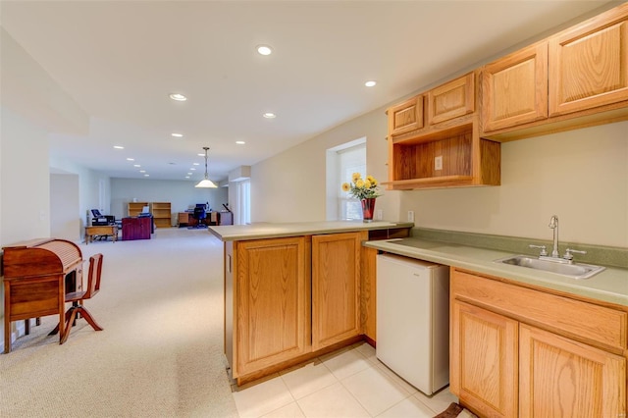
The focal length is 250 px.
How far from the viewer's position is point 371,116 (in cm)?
313

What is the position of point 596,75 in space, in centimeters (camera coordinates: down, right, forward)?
(-69, 146, 130)

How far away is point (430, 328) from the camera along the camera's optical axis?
171 cm

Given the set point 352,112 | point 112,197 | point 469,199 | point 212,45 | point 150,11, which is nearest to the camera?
point 150,11

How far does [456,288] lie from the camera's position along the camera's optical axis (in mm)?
1601

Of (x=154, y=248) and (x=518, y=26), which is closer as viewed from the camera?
(x=518, y=26)

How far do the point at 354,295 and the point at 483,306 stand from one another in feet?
3.46

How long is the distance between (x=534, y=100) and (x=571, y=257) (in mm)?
979

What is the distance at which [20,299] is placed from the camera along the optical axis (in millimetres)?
2203

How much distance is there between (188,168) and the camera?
8469 mm

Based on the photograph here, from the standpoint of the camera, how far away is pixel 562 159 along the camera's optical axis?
1679 mm

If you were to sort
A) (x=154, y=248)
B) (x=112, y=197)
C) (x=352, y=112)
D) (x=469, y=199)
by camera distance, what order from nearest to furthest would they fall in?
(x=469, y=199) → (x=352, y=112) → (x=154, y=248) → (x=112, y=197)

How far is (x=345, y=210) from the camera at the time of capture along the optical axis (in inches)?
158

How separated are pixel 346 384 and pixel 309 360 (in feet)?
1.28

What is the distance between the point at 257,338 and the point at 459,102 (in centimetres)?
232

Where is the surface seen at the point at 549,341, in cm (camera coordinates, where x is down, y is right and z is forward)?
(64, 113, 121)

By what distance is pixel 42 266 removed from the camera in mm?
2258

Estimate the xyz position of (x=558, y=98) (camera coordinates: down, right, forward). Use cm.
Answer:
(-62, 138, 142)

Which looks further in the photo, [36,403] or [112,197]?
[112,197]

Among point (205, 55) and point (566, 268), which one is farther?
point (205, 55)

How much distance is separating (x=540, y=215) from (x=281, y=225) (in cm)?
204

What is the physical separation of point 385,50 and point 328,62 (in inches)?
17.6

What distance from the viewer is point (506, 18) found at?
1572 millimetres
